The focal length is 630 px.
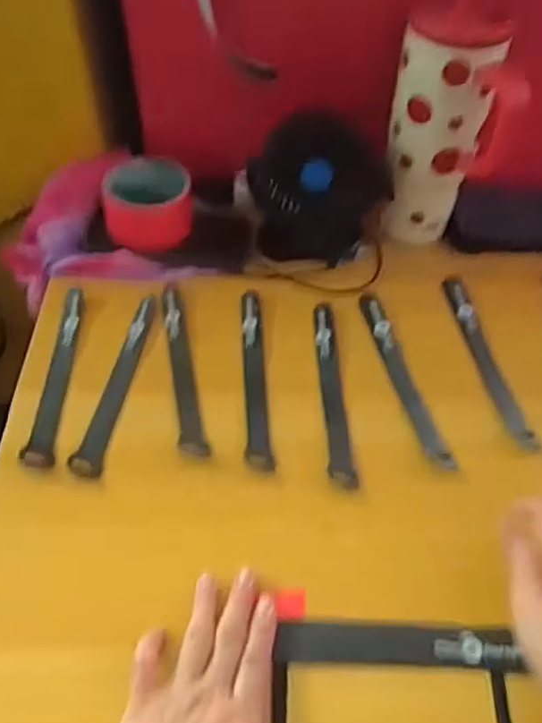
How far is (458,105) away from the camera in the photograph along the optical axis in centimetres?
54.3

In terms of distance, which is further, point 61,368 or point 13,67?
point 13,67

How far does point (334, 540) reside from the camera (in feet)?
1.52

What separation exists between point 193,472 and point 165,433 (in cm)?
4.4

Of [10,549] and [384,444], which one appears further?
[384,444]

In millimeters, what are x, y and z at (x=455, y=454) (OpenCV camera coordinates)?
(148, 74, 508)

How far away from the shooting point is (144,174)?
62.0 cm

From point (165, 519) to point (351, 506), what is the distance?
14.1cm

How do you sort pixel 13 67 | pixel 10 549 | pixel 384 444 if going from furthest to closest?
pixel 13 67, pixel 384 444, pixel 10 549

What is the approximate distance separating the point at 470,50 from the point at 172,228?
0.31m

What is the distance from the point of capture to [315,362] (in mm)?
570

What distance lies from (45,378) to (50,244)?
0.552 ft

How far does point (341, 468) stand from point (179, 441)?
0.432 feet

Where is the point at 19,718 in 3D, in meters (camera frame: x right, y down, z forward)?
(-0.163, 0.231, 0.405)

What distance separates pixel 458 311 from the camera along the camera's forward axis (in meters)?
0.61

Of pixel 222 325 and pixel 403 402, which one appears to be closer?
pixel 403 402

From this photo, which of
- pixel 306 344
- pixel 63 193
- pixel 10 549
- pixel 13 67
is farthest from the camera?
pixel 13 67

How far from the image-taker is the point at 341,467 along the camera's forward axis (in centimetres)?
49.7

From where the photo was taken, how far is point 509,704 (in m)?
0.40

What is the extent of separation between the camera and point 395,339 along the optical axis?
22.81 inches

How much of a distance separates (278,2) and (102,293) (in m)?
0.30

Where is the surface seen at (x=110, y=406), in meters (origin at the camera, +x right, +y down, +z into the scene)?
(-0.136, 0.038, 0.536)

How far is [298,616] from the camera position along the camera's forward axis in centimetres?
42.2
